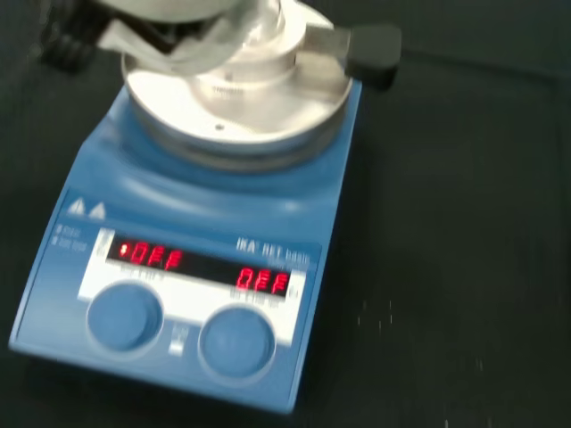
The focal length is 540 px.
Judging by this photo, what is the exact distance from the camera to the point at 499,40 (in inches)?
20.60

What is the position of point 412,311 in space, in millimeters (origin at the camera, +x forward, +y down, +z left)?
(353, 63, -80)

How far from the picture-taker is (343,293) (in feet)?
1.165

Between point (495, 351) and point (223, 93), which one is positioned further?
point (495, 351)

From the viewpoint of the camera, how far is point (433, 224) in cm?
39.3

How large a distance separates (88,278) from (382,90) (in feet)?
0.643

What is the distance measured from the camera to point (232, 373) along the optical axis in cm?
28.8

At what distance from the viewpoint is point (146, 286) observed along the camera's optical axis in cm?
30.0

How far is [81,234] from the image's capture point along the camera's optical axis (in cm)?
30.9

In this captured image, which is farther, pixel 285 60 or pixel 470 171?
pixel 470 171

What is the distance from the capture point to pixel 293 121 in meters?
0.311

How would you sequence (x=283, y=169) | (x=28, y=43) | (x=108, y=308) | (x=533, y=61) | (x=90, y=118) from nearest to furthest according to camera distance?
(x=108, y=308)
(x=283, y=169)
(x=90, y=118)
(x=28, y=43)
(x=533, y=61)

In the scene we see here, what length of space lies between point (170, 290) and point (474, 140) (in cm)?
27.8

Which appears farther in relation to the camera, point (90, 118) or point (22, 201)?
point (90, 118)

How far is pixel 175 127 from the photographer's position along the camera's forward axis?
0.303 m

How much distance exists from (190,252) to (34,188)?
145 millimetres

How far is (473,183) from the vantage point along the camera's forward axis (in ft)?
1.375

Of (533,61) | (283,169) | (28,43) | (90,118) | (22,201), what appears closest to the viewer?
(283,169)

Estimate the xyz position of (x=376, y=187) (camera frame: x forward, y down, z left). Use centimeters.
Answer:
(40.8, -2.0, -6.6)

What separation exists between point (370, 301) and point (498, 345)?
8.3cm

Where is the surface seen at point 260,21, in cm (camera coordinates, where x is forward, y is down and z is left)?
(30.3, -10.7, 1.5)

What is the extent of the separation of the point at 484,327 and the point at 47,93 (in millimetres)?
364

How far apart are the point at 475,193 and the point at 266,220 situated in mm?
184
